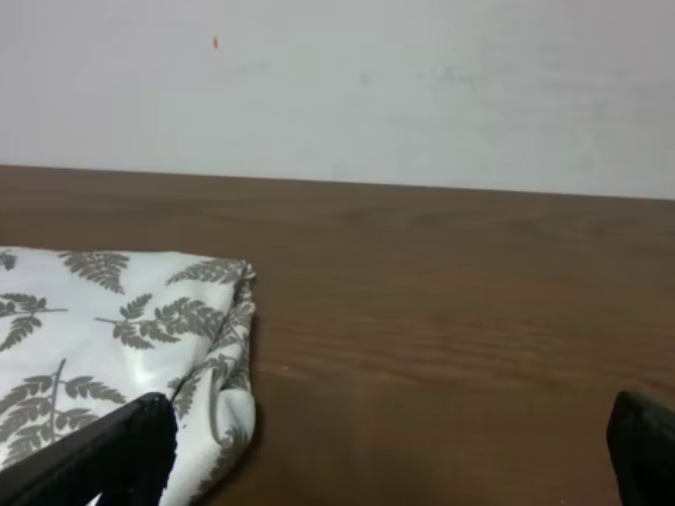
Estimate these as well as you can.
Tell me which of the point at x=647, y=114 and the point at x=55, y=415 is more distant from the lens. point at x=647, y=114
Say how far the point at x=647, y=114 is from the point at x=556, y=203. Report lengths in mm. 154
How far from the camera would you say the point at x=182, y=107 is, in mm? 589
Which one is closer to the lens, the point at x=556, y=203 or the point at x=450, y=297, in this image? point at x=450, y=297
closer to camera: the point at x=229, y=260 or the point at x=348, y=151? point at x=229, y=260
